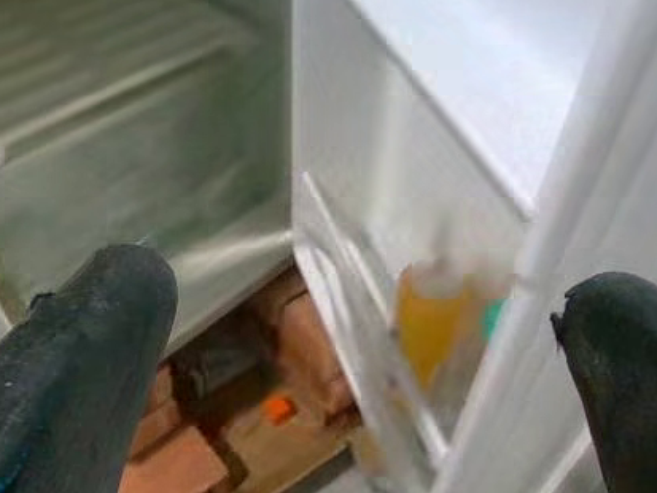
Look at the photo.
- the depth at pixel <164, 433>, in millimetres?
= 791
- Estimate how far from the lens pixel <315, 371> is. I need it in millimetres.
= 782
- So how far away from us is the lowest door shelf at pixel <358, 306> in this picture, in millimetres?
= 569
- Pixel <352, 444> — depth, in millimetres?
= 781
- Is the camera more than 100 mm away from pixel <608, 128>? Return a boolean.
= true
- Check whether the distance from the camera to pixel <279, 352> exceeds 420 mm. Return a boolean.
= true
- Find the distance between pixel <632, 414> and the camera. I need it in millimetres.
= 84
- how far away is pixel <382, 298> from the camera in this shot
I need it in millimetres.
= 539
